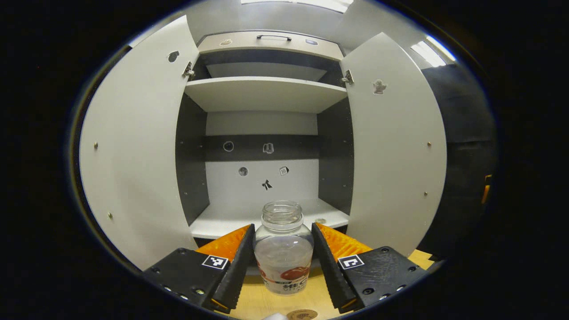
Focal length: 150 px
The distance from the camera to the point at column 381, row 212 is 24.7 cm.
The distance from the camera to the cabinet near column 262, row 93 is 37.9 cm.
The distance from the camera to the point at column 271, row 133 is 54.1 cm.
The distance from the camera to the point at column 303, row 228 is 11.7 cm.
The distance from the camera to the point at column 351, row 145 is 37.0 cm.
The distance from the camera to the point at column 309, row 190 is 58.1 cm.
